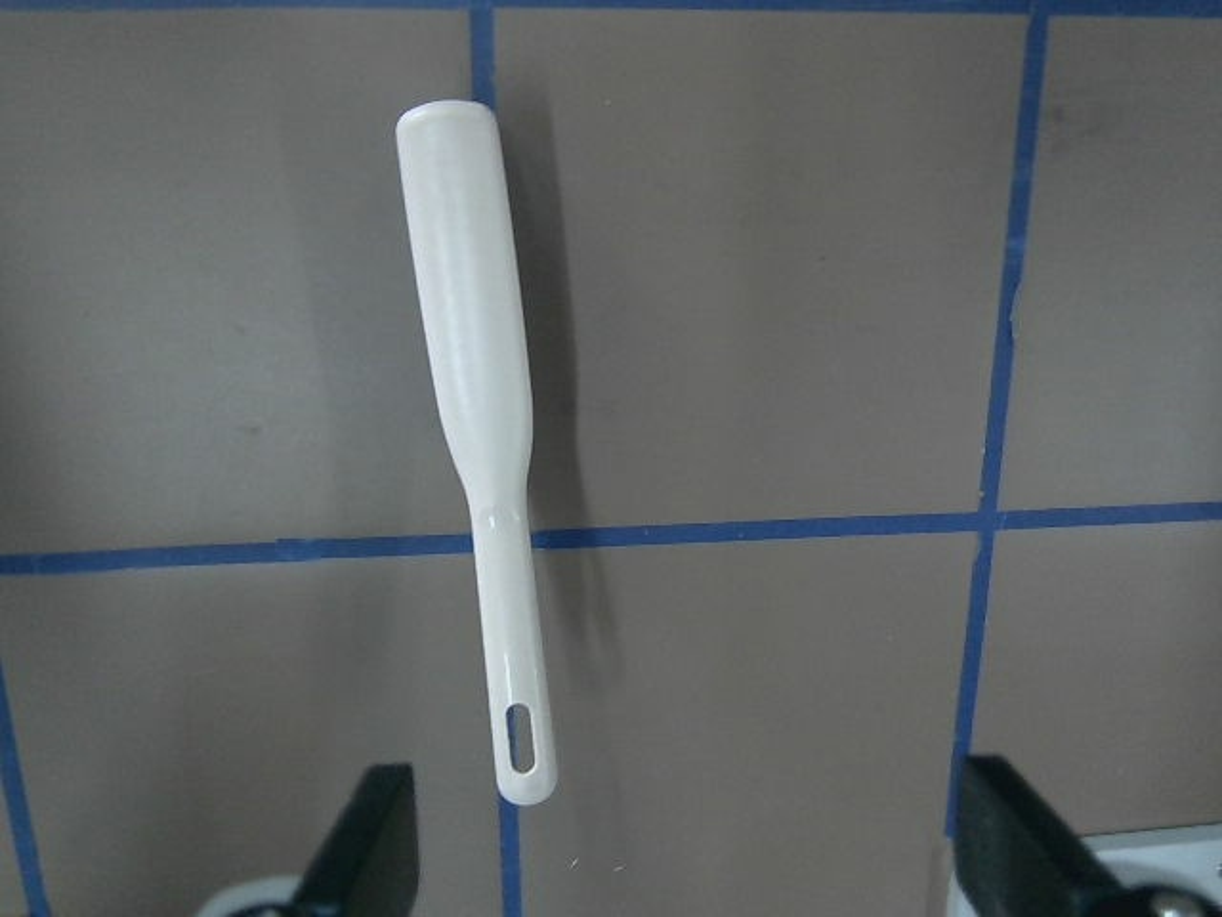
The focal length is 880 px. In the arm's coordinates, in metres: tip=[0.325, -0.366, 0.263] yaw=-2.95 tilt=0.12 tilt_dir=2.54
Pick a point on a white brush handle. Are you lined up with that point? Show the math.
White brush handle: pixel (451, 163)
Spot straight below the gripper: (595, 483)
Offset right in the picture: about -0.055 m
Offset up in the picture: about 0.137 m
Picture right, in the arm's axes = (cos(yaw), sin(yaw)) = (cos(-2.95), sin(-2.95)) = (-0.982, -0.190)
Picture up, in the arm's axes = (-sin(yaw), cos(yaw)) = (0.190, -0.982)
Move = offset right * picture right + offset up * picture up = -0.055 * (-0.982, -0.190) + 0.137 * (0.190, -0.982) = (0.080, -0.124) m
Goal = tip + move = (0.325, -0.366) + (0.080, -0.124) = (0.405, -0.490) m
Distance to move = sqrt(0.080^2 + (-0.124)^2) = 0.148 m
Lined up (within 0.02 m)? 0.148 >= 0.02, so no
